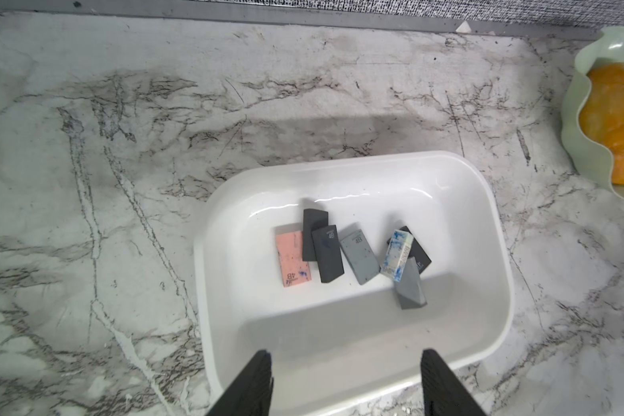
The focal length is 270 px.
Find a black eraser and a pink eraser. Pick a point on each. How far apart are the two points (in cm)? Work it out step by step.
Black eraser: pixel (326, 235), depth ~ 23.5 cm
Pink eraser: pixel (294, 268), depth ~ 23.3 cm
Gap across the image ~ 3.9 cm
Depth gap = 23.5 - 23.3 = 0.2 cm
Distance = sqrt(gap across the image**2 + depth gap**2) = sqrt(3.9**2 + 0.2**2) = 3.9 cm
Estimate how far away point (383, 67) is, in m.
0.295
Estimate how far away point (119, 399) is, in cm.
19.8
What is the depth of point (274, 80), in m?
0.262
